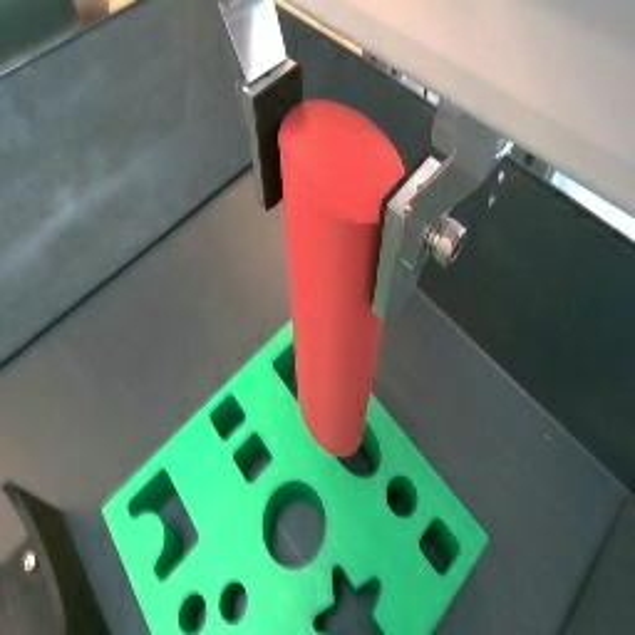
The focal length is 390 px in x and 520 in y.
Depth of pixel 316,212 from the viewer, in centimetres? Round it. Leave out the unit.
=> 12
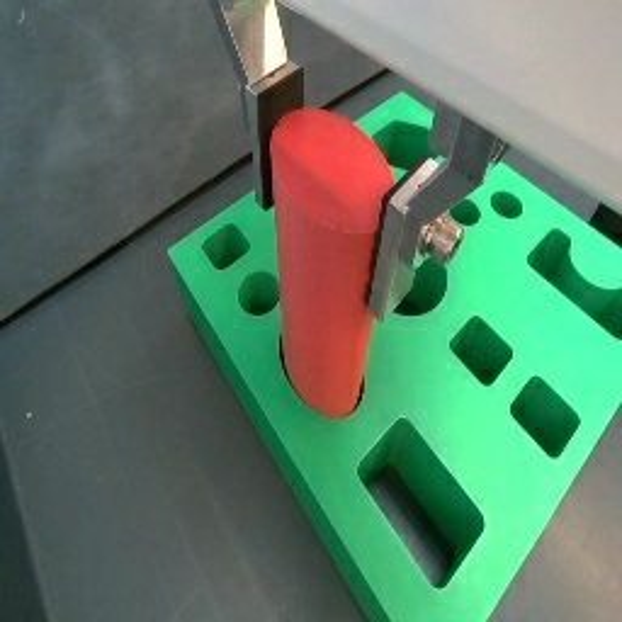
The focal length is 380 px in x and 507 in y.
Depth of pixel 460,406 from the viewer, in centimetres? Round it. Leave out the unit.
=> 20
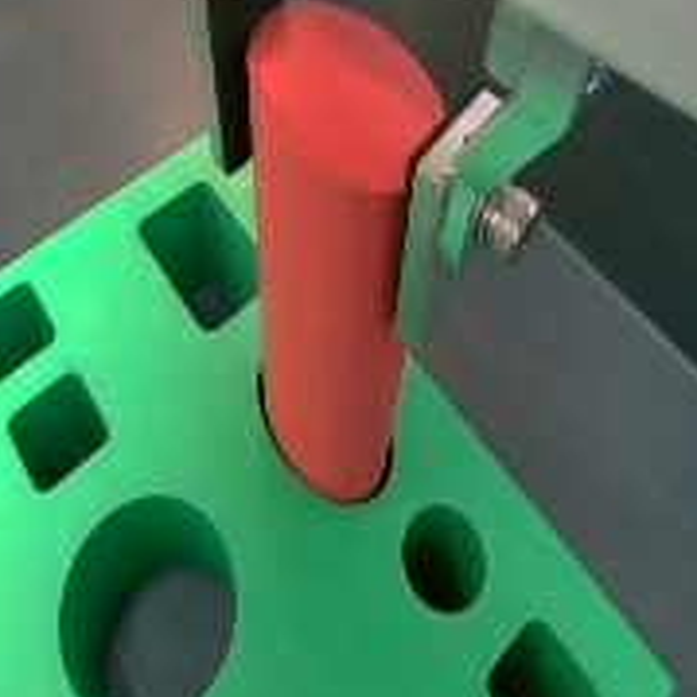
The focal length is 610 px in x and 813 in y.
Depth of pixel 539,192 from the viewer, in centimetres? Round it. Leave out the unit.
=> 34
